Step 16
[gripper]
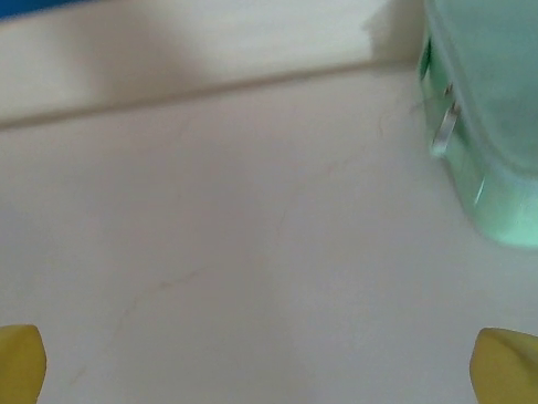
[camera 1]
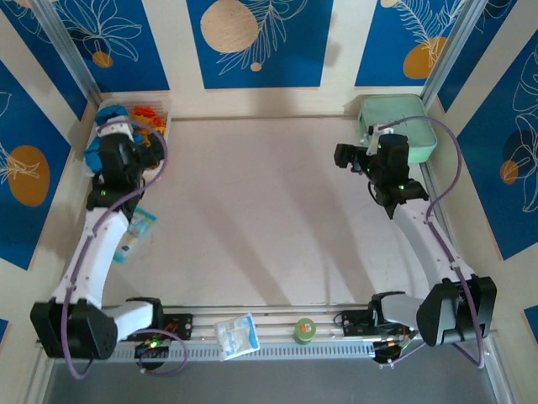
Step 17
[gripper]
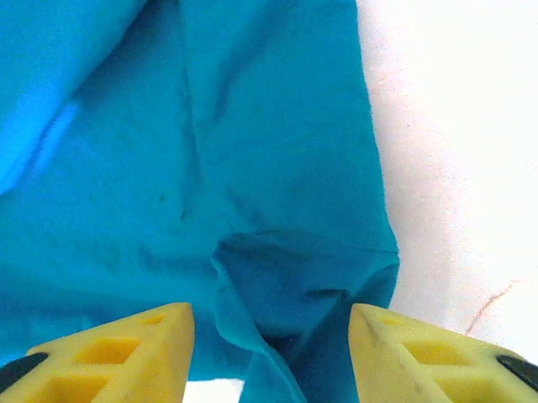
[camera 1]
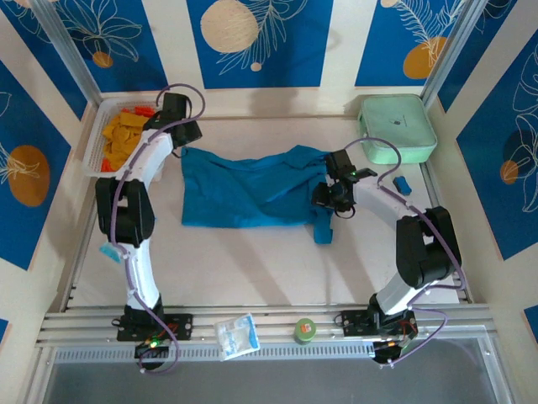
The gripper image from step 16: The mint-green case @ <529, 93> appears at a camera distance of 0.31 meters.
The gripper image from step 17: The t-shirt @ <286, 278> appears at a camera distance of 0.15 meters.
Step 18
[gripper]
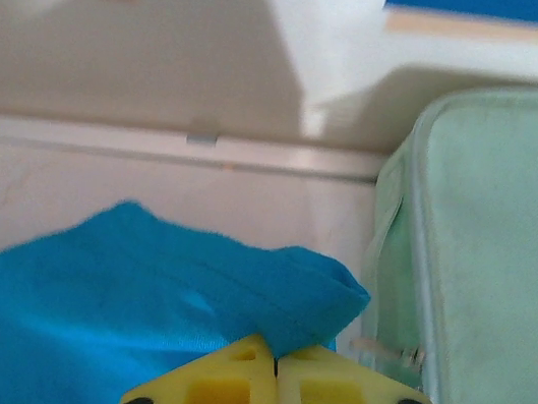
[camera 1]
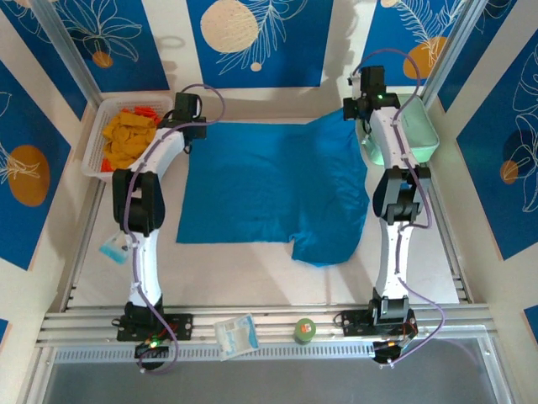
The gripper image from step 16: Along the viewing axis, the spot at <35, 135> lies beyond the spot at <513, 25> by 0.20 meters.
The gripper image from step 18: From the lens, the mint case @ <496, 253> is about 0.20 meters away.
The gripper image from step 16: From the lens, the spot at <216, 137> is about 0.48 meters away.
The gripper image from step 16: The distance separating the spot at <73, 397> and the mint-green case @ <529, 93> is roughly 0.42 meters.
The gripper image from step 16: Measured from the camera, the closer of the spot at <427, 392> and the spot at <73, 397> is the spot at <427, 392>.
